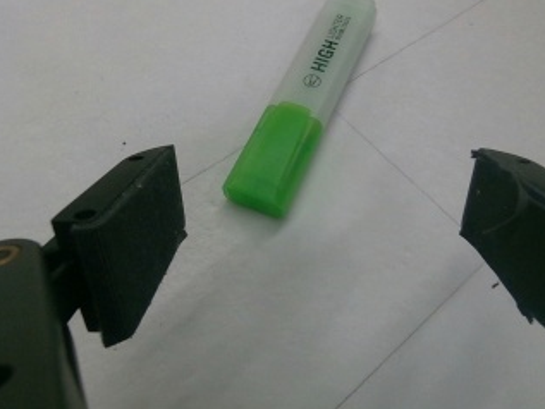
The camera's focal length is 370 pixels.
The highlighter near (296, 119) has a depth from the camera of 14.0 cm.
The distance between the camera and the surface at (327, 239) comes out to 13.2 cm.
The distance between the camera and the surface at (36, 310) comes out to 5.7 cm.
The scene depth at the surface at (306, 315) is 12.0 cm.
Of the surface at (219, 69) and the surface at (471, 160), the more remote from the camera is the surface at (219, 69).
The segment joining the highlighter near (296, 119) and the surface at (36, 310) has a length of 10.5 cm.
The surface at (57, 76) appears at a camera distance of 17.2 cm.
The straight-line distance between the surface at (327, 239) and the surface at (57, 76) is 14.0 cm.
